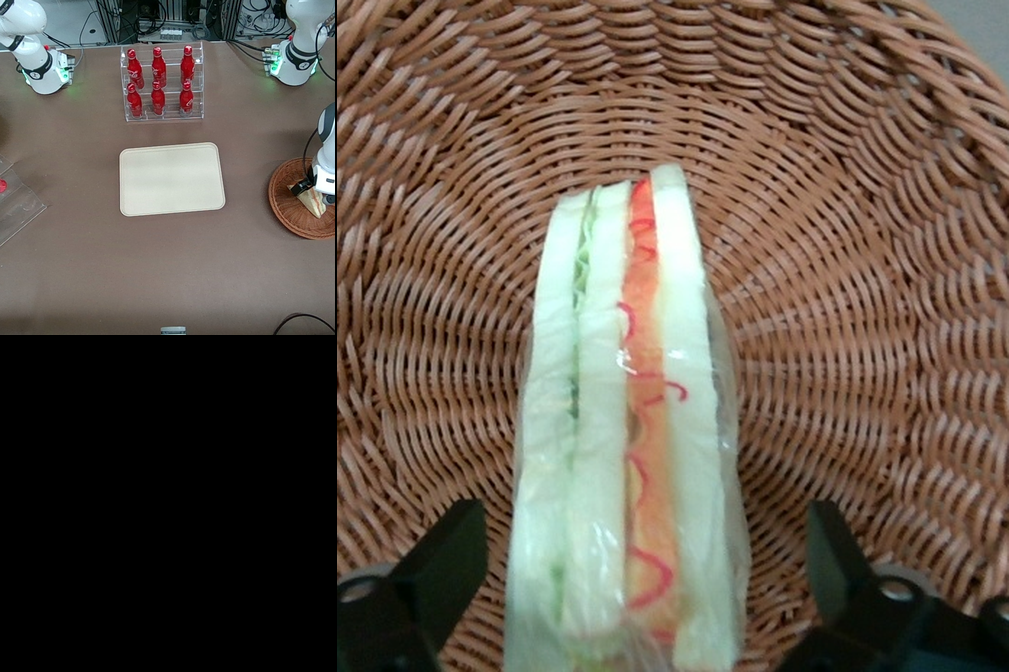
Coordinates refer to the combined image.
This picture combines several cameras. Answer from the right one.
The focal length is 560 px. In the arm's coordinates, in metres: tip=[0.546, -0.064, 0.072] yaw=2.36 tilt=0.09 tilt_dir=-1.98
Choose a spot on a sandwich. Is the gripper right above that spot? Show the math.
Sandwich: pixel (627, 455)
Spot straight below the gripper: (650, 512)
Error right in the image ~ -0.001 m
Error up in the image ~ 0.028 m
Image right, in the arm's axes = (cos(yaw), sin(yaw)) = (cos(2.36), sin(2.36)) = (-0.710, 0.704)
Image up, in the arm's axes = (-sin(yaw), cos(yaw)) = (-0.704, -0.710)
Move = error right * image right + error up * image up = -0.001 * (-0.710, 0.704) + 0.028 * (-0.704, -0.710) = (-0.019, -0.021) m
Goal = tip + move = (0.546, -0.064) + (-0.019, -0.021) = (0.527, -0.085) m
Distance to move = sqrt((-0.019)**2 + (-0.021)**2) = 0.028 m
Lined up (within 0.02 m)? 0.028 >= 0.02, so no
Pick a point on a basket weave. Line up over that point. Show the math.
Basket weave: pixel (907, 339)
Spot straight below the gripper: (650, 512)
Error right in the image ~ 0.093 m
Error up in the image ~ 0.044 m
Image right, in the arm's axes = (cos(yaw), sin(yaw)) = (cos(2.36), sin(2.36)) = (-0.710, 0.704)
Image up, in the arm's axes = (-sin(yaw), cos(yaw)) = (-0.704, -0.710)
Move = error right * image right + error up * image up = 0.093 * (-0.710, 0.704) + 0.044 * (-0.704, -0.710) = (-0.097, 0.034) m
Goal = tip + move = (0.546, -0.064) + (-0.097, 0.034) = (0.449, -0.030) m
Distance to move = sqrt((-0.097)**2 + 0.034**2) = 0.103 m
Lined up before moving (within 0.02 m)? 0.103 >= 0.02, so no
